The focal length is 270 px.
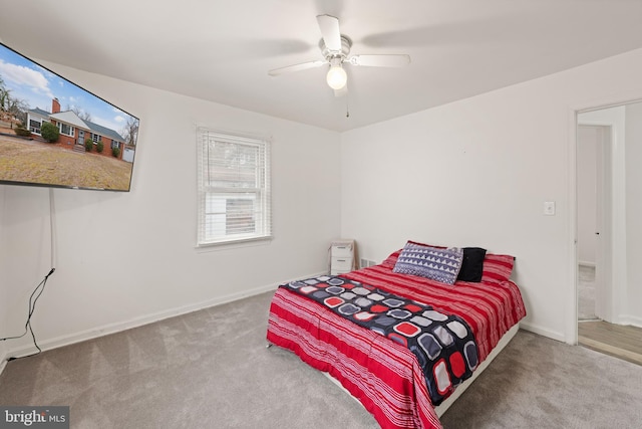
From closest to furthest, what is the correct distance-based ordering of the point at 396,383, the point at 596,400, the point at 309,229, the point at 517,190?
the point at 396,383, the point at 596,400, the point at 517,190, the point at 309,229

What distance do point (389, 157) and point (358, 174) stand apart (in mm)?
616

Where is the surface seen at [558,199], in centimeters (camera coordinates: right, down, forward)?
(216, -14, 244)

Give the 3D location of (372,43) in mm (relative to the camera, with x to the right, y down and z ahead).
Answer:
(384, -1269, 1990)

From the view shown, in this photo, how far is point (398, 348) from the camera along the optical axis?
147 cm

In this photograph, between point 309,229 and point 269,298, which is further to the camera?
point 309,229

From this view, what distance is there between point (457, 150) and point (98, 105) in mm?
3483

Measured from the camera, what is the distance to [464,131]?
3.05 m

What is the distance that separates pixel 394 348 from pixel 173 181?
2.74 meters

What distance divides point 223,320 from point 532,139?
11.8 ft

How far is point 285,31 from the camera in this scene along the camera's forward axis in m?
1.83

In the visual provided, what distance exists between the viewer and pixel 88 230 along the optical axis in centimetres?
248

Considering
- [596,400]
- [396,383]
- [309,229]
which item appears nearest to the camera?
[396,383]

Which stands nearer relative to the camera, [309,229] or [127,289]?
[127,289]

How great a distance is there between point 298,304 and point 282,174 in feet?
7.10

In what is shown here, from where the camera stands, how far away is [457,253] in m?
2.74

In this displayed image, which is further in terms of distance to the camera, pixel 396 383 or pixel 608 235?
pixel 608 235

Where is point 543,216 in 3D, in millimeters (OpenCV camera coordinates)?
(2104, 19, 2533)

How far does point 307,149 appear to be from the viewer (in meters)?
4.10

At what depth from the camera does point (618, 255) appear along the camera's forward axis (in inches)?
109

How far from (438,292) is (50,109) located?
312 cm

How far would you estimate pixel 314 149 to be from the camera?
4.19 meters

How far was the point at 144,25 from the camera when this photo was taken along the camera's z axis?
5.82ft
